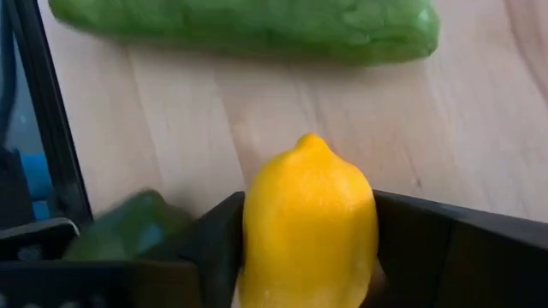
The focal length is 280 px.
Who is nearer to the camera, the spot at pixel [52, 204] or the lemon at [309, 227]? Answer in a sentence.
Between the spot at pixel [52, 204] and the lemon at [309, 227], the one more in the foreground is the lemon at [309, 227].

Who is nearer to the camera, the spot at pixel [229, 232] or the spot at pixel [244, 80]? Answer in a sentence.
Between the spot at pixel [229, 232] and the spot at pixel [244, 80], the one more in the foreground is the spot at pixel [229, 232].

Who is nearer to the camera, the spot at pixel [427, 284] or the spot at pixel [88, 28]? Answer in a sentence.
Between the spot at pixel [427, 284] and the spot at pixel [88, 28], the one more in the foreground is the spot at pixel [427, 284].

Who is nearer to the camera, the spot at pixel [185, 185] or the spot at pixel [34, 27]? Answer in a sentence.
Between the spot at pixel [185, 185] and the spot at pixel [34, 27], the one more in the foreground is the spot at pixel [185, 185].

